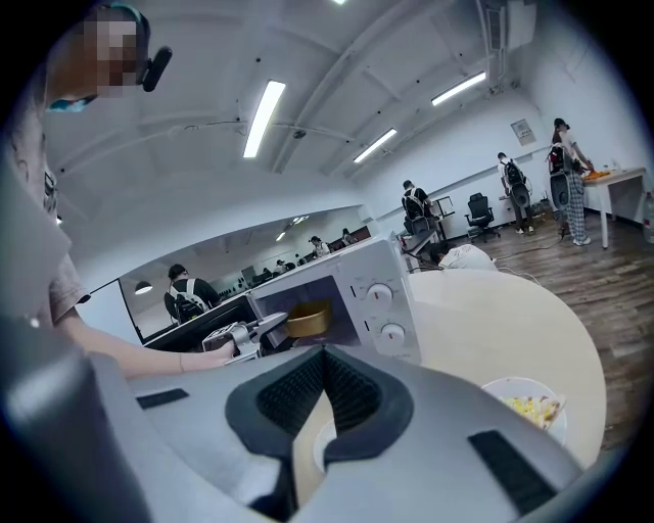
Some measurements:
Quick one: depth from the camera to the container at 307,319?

About 32 centimeters.

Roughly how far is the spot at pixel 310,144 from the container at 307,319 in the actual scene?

About 379 centimeters.

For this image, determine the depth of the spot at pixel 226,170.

About 255 centimeters.

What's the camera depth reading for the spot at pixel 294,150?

About 272 centimeters.

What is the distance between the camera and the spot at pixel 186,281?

About 116 centimeters.

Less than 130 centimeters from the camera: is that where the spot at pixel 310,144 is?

No.

